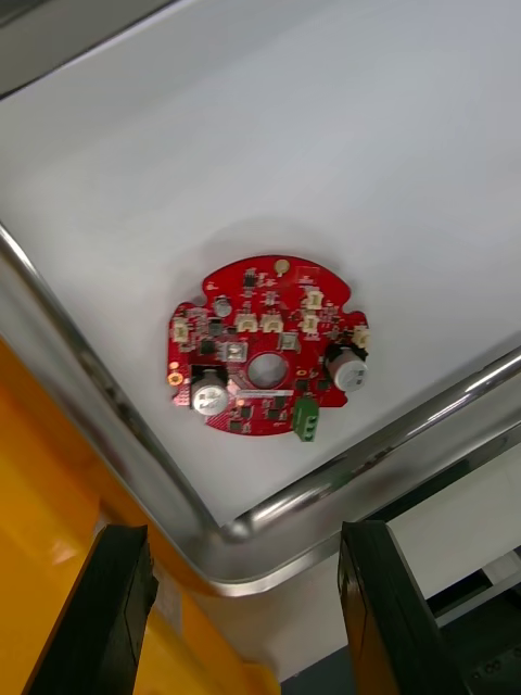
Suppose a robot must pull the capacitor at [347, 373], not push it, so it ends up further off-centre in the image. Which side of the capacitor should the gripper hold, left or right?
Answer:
Right.
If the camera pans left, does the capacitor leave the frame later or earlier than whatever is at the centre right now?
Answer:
Earlier.
